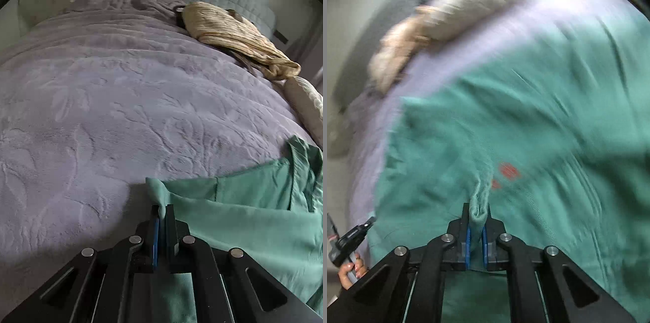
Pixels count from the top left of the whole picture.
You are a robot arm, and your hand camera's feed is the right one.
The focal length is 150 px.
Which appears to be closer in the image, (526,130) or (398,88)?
(526,130)

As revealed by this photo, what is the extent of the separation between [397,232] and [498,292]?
0.521 feet

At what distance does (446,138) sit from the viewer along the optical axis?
145mm

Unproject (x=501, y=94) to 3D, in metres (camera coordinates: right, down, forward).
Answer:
(0.011, -0.055, 0.120)

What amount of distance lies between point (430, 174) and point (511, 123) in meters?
0.093

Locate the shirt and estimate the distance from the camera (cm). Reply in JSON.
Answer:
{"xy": [553, 111], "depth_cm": 9.7}

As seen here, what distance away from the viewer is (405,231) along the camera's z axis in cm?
15.7

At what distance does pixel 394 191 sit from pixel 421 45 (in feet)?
1.748

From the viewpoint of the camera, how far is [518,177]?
10.4cm

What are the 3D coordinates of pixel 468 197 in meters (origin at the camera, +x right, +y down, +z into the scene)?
(-0.016, 0.028, 0.118)

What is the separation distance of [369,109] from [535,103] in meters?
0.933

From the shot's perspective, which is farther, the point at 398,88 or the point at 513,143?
the point at 398,88

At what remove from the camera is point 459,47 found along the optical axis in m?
0.239

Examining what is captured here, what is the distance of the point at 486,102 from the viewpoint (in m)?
0.128

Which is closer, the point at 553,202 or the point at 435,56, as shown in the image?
the point at 553,202

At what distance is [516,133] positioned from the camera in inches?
4.45

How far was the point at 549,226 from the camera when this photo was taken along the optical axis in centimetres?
8.4

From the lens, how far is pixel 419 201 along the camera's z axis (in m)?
0.150
